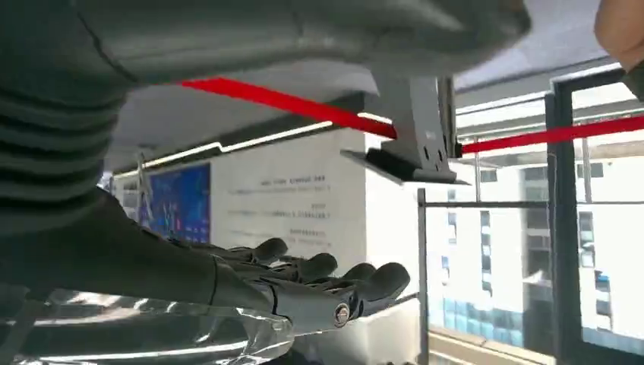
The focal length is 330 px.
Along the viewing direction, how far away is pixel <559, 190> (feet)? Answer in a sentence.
That's 9.4 feet.
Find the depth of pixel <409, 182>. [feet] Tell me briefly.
3.4 feet or so.
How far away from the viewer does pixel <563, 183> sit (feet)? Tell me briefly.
Depth: 9.4 feet.
